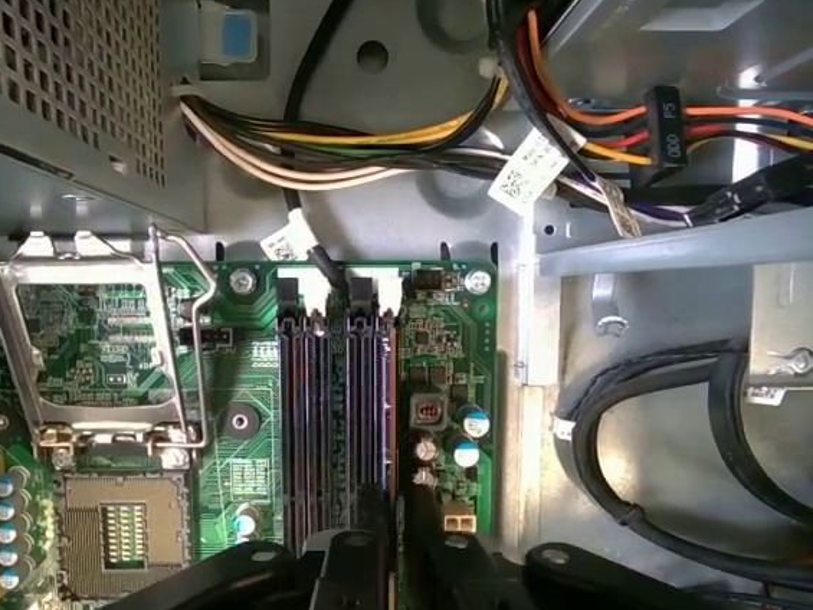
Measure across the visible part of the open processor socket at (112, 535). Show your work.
True size ≈ 3.9 cm
Edges: (63, 538), (187, 532)
Apparent size = √((187 - 63)² + (538 - 532)²) = 124 px
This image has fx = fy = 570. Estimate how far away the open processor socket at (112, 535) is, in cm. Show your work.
Depth = focal length × true size / apparent size = 570 × 3.9 / 124 = 17.9 cm
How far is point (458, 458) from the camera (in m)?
0.171
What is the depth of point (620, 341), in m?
0.192
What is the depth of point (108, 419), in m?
0.169
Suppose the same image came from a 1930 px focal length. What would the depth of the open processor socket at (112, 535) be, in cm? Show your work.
Depth = focal length × true size / apparent size = 1930 × 3.9 / 124 = 60.7 cm
